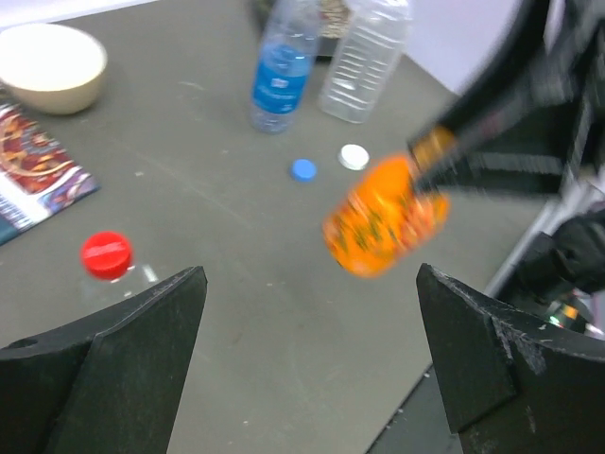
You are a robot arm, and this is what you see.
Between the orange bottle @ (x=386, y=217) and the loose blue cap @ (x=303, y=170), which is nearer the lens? The orange bottle
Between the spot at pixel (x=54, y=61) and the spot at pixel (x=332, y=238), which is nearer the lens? The spot at pixel (x=332, y=238)
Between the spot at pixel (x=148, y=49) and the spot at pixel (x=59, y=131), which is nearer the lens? The spot at pixel (x=59, y=131)
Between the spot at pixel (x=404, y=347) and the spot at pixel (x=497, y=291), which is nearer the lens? The spot at pixel (x=404, y=347)
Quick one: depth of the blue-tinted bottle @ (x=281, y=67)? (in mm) 443 millimetres
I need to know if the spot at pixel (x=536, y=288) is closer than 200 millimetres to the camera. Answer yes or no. No
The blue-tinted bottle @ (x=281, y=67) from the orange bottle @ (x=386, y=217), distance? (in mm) 282 millimetres
